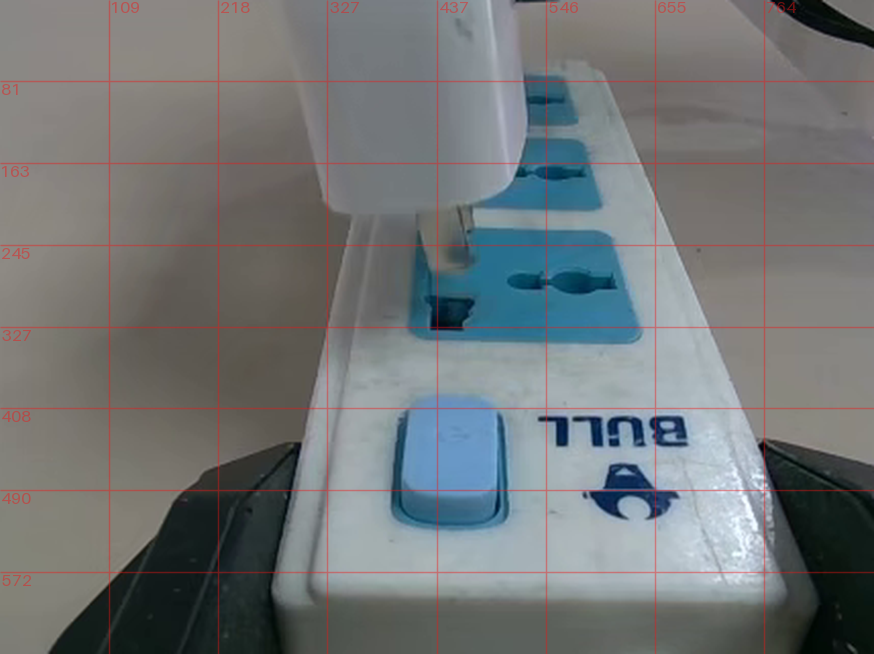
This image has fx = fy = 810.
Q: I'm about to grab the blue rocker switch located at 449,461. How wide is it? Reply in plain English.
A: To grasp the blue rocker switch located at 449,461, the gripper must open about 1.2 cm.
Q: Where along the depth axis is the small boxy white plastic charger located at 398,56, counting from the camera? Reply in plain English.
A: By my estimate, the small boxy white plastic charger located at 398,56 is 7.9 cm from the camera.
